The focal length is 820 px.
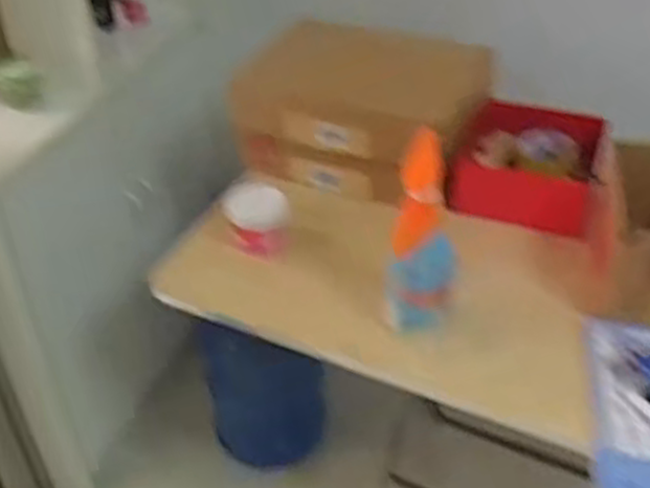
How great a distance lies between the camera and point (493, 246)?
120.4cm

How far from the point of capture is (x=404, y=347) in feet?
3.981

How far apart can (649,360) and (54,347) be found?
41.27 inches

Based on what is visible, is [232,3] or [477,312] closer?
[477,312]

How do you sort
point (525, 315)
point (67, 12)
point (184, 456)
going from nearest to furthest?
point (525, 315) → point (67, 12) → point (184, 456)

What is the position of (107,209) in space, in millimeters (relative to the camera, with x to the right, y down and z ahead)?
(-424, -66, 1587)

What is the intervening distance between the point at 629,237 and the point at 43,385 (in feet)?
3.584

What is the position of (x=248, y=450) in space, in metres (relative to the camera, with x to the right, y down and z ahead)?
(-0.172, 0.466, 1.851)

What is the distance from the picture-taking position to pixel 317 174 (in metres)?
1.398

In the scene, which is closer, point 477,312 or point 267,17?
point 477,312

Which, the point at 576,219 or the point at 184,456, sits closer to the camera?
the point at 576,219

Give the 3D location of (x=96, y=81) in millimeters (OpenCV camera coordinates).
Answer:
(-435, -310, 1554)

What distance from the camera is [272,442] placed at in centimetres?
184.9

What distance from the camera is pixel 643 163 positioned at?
1.136 meters

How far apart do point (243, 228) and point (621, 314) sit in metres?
0.550

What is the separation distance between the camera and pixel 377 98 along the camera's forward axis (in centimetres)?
133.3

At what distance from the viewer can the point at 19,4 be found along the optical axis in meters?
1.426

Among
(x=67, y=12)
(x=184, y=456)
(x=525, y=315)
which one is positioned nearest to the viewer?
(x=525, y=315)

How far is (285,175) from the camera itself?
55.44 inches

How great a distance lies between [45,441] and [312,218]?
78.8 centimetres

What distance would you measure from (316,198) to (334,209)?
3.2 centimetres

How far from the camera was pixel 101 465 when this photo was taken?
5.683 feet

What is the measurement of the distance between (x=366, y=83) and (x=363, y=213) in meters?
0.230
